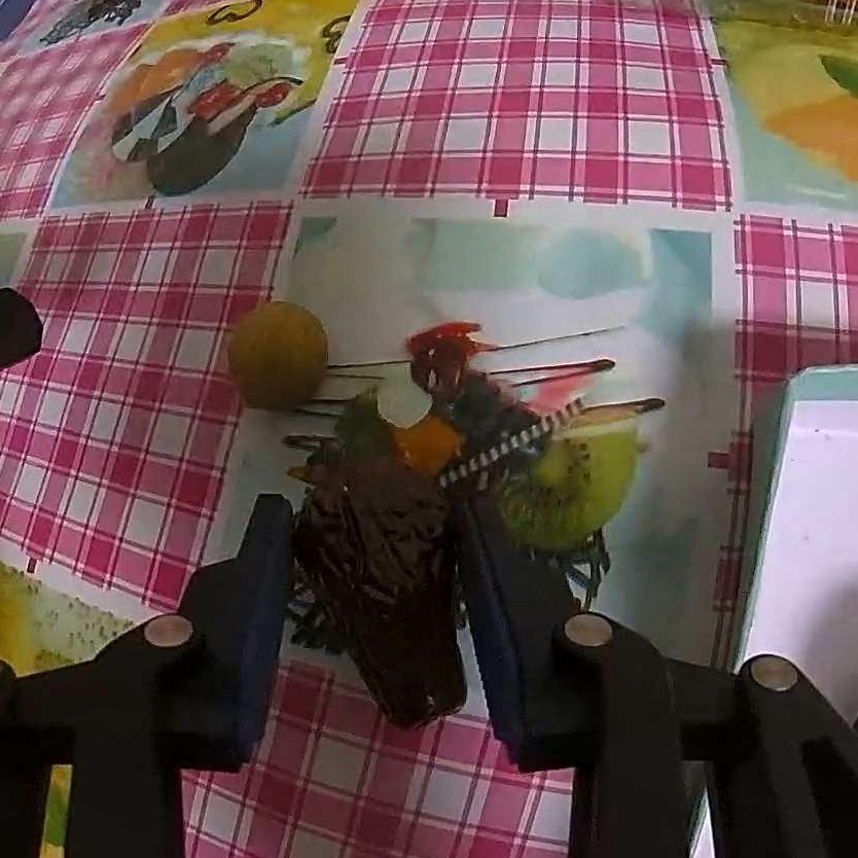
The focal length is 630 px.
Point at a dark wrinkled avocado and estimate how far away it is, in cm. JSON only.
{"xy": [373, 551], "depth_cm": 11.2}
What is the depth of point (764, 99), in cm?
14.7
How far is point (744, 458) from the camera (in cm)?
12.1
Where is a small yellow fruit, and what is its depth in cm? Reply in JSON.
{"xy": [277, 347], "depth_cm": 14.8}
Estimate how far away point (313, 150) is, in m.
0.19
